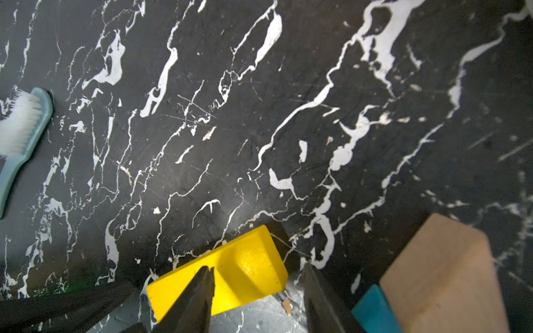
Q1. For the fingers to point straight at the yellow block seen at x=250, y=271, how much horizontal and vertical travel is needed?
A1. left by 5 millimetres, up by 2 millimetres

